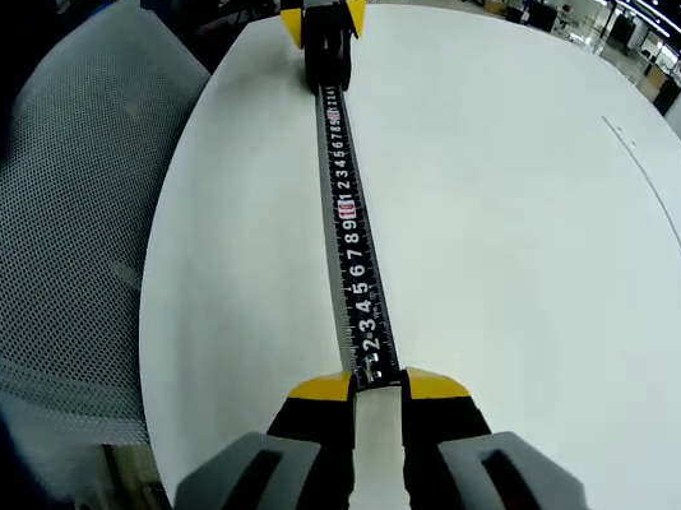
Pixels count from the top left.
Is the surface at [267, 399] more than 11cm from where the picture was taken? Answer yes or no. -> Yes
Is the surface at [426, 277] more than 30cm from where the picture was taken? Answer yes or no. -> No
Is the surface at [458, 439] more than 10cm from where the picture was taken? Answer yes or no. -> No
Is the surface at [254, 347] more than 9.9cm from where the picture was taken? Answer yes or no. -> Yes
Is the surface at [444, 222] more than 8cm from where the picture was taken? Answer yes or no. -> Yes
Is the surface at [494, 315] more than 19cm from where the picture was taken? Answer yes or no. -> No
